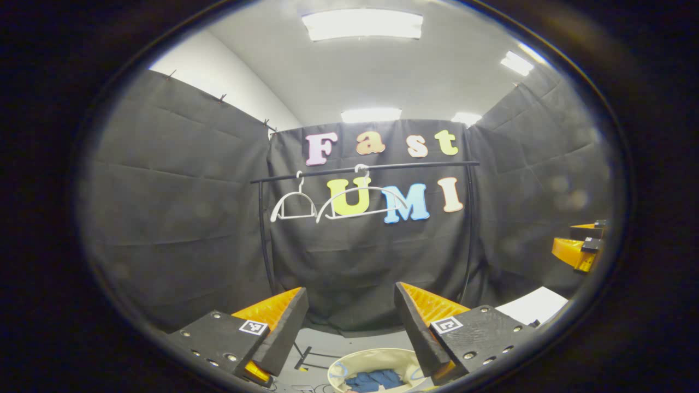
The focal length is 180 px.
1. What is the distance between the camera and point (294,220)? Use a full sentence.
The z-distance from the camera to point (294,220) is 1.28 m.
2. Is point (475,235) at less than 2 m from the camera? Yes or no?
yes
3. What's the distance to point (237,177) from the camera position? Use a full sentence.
Looking through the camera, point (237,177) is about 1.11 m away.
